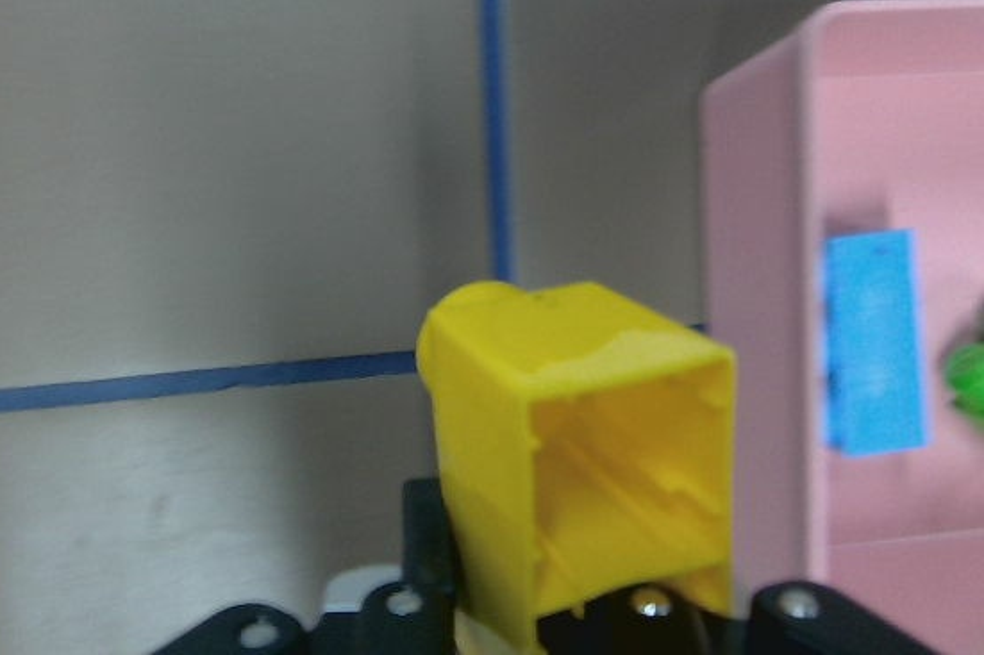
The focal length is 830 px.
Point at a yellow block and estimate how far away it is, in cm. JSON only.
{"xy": [584, 409], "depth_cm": 12.4}
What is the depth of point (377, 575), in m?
0.125
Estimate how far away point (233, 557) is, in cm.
37.1
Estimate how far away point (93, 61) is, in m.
0.366
